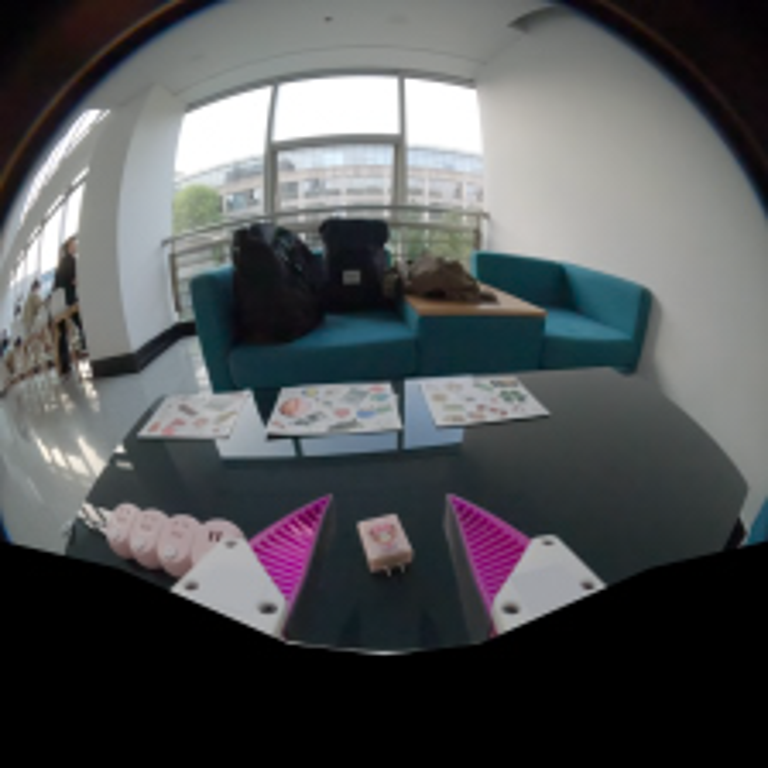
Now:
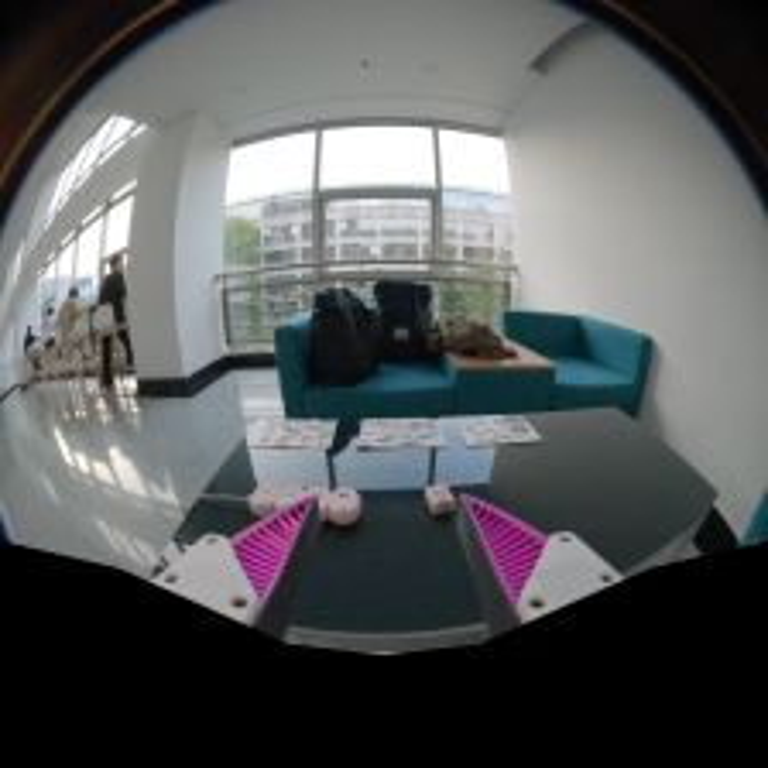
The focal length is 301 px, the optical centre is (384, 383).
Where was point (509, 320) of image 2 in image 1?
[482, 263]
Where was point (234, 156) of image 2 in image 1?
[187, 119]
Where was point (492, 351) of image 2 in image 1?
[464, 293]
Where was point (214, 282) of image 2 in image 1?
[161, 248]
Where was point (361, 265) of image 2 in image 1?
[316, 215]
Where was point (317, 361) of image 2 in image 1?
[242, 315]
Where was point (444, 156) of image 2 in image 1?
[409, 103]
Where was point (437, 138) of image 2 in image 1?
[403, 87]
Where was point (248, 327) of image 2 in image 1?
hidden
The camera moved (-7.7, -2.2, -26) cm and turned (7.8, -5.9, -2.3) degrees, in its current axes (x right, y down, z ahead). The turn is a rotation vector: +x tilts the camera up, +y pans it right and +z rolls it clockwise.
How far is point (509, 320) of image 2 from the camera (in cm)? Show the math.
Match in image 1: (482, 263)
Lens distortion: too large to triangulate
Depth ~ 166.3 cm
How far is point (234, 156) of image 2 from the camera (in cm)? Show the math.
Match in image 1: (187, 119)
Lens distortion: too large to triangulate
Depth ~ 247.4 cm
